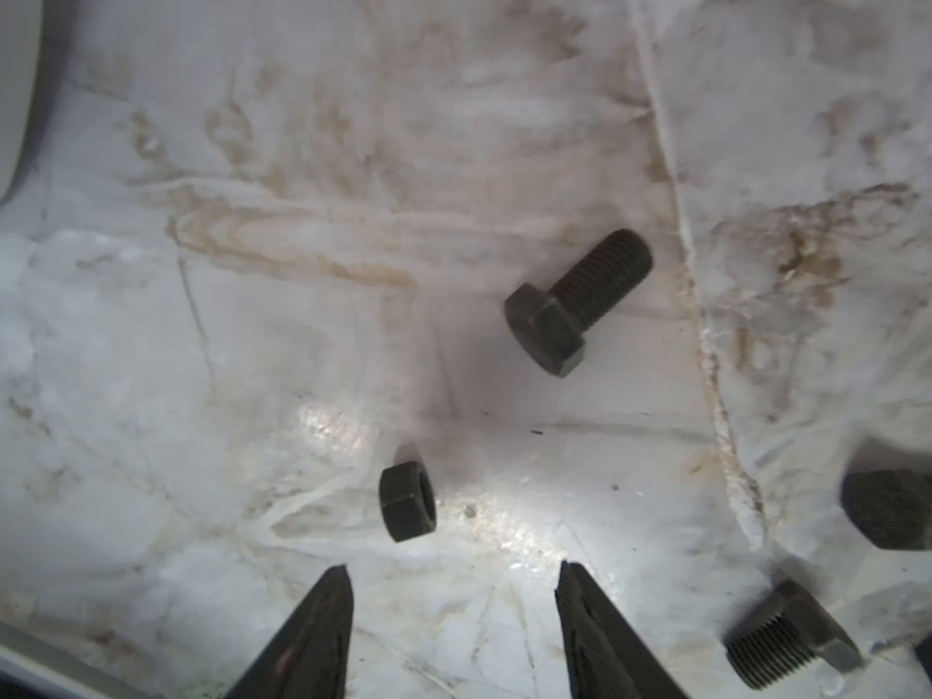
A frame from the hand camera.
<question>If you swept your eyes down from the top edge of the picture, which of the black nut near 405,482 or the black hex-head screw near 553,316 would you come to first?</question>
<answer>The black hex-head screw.</answer>
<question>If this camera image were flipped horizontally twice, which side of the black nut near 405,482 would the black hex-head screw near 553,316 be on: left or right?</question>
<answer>Right.</answer>
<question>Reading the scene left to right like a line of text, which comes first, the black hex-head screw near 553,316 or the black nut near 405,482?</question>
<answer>The black nut.</answer>
